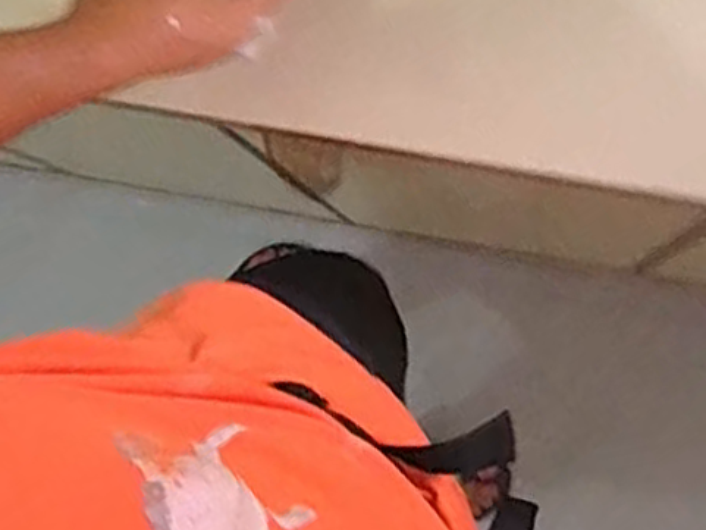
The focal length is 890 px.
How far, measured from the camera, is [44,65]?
0.484 metres

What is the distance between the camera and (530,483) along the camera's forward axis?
141.5cm

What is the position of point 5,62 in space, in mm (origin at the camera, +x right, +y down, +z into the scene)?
(-170, -103, 478)

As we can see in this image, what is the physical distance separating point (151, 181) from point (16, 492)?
46.29 inches

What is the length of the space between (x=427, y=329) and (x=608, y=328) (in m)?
0.302

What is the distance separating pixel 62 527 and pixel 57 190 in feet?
4.606

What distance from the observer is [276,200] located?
1437mm

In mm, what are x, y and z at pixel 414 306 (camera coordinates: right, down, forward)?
(108, 67, 1523)

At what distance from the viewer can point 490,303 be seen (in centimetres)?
150.3

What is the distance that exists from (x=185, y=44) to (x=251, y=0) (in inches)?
2.68

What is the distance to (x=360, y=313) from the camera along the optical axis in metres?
0.959

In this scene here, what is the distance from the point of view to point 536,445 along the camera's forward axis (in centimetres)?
143.6

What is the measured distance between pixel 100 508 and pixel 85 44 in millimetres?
289

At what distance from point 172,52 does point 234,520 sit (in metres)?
0.291

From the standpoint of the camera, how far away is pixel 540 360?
147.6 cm

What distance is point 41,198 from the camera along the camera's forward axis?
1.586 metres

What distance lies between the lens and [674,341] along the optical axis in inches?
56.39

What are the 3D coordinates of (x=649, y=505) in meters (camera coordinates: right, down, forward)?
(0.456, 0.370, 1.356)
